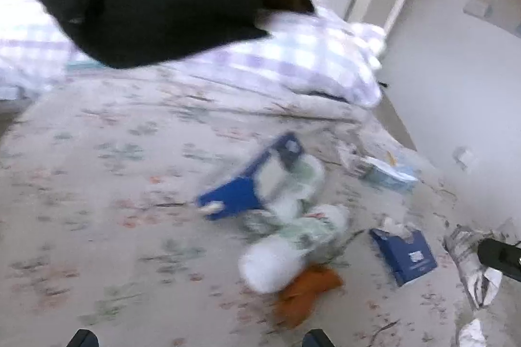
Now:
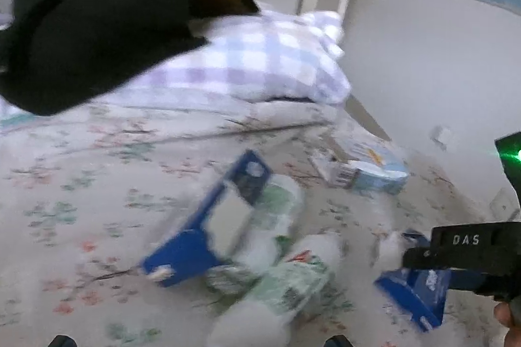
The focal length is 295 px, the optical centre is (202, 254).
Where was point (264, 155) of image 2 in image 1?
[300, 137]
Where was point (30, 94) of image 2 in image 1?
[102, 47]
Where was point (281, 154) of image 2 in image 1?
[312, 140]
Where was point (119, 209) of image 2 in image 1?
[178, 156]
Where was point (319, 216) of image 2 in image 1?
[334, 194]
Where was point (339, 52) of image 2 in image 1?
[377, 65]
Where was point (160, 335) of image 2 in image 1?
[204, 253]
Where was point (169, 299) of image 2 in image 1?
[213, 229]
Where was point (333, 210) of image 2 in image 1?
[346, 192]
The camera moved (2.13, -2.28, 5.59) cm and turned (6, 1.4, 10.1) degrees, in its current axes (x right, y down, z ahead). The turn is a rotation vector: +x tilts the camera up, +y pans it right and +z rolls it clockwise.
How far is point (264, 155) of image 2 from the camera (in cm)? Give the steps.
In image 1: (300, 137)
Lens distortion: too large to triangulate
Estimated depth ≈ 27.9 cm
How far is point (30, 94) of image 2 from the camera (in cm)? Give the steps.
In image 1: (102, 47)
Lens distortion: too large to triangulate
Estimated depth ≈ 25.9 cm
